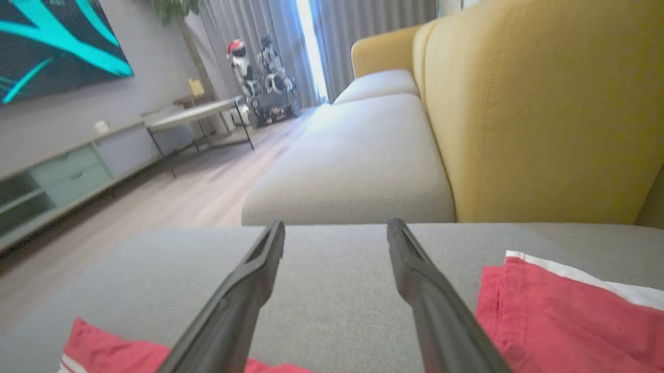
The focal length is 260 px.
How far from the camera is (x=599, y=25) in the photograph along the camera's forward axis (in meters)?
0.311

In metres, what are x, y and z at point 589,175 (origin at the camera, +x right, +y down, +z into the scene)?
(0.425, -0.053, 0.407)

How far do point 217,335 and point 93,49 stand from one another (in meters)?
3.213

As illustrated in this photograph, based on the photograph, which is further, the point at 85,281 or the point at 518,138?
the point at 85,281

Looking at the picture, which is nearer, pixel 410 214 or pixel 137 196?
pixel 410 214

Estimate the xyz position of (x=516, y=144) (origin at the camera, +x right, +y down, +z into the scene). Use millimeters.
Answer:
(302, -103, 414)

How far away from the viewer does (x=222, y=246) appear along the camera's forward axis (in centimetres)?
47.9

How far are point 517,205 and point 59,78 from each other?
3.035 meters

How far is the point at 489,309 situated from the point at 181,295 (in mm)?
399

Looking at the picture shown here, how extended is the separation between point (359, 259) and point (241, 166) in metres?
1.934

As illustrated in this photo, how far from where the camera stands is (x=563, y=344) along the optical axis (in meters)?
0.180

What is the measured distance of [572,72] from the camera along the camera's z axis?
0.343 metres

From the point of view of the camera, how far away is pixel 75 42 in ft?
6.494

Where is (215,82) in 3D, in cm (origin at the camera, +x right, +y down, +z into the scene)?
(-158.0, -167.6, 340.0)

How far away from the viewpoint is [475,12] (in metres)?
0.508

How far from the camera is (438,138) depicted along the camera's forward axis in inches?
31.55

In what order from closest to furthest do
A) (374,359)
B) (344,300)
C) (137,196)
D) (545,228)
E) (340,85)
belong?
(374,359) < (344,300) < (545,228) < (137,196) < (340,85)

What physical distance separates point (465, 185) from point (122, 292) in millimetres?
660

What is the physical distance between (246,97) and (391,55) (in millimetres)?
1990

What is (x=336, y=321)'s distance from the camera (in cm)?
28.4

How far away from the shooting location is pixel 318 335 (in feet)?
0.898

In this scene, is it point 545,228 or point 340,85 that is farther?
point 340,85

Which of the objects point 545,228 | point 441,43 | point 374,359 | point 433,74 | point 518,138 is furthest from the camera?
point 433,74
